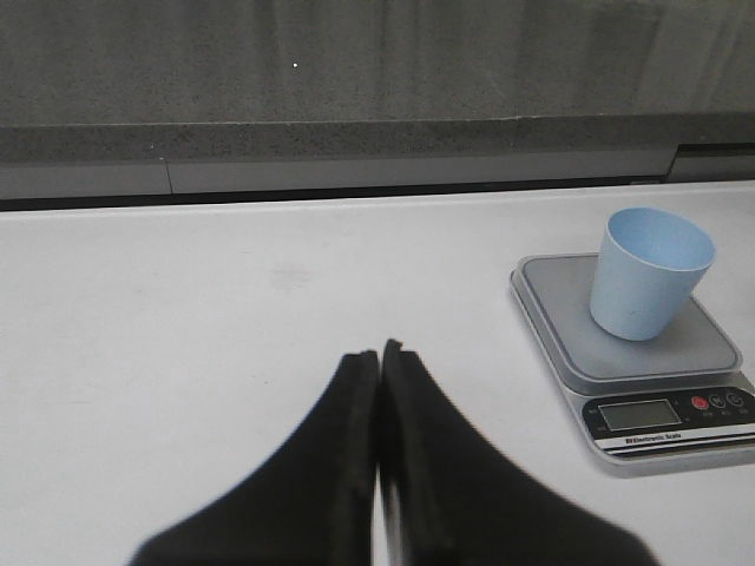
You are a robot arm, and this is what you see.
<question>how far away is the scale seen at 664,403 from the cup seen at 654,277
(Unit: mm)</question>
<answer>Close to 99 mm.</answer>
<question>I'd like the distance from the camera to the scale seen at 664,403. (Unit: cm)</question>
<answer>Looks like 42.5 cm.</answer>
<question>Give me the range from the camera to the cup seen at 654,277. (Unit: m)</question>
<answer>The depth is 0.399 m.</answer>
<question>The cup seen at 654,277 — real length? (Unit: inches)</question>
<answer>Probably 4.0 in.</answer>
